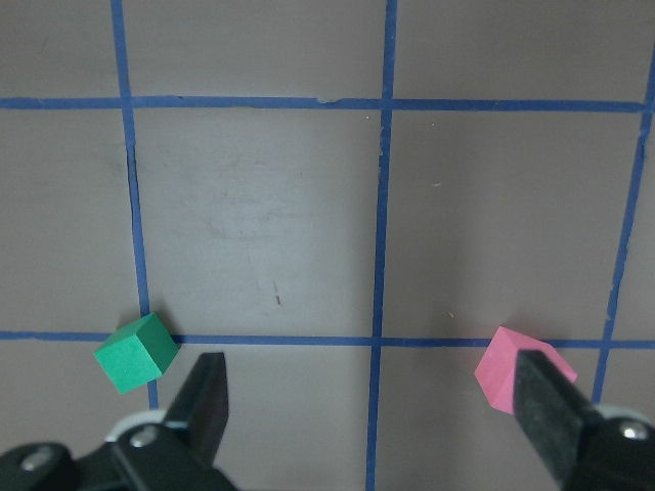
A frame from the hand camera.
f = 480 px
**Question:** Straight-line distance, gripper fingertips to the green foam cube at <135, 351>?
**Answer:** 0.355 metres

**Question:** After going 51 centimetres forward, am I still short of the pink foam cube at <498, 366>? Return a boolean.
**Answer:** false

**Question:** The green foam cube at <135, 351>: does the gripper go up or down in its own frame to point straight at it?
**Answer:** down

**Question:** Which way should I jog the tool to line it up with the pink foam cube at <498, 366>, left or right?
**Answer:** right

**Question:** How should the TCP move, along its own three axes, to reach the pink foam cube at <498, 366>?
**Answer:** 0.140 metres to the right / 0.141 metres down / 0.285 metres forward

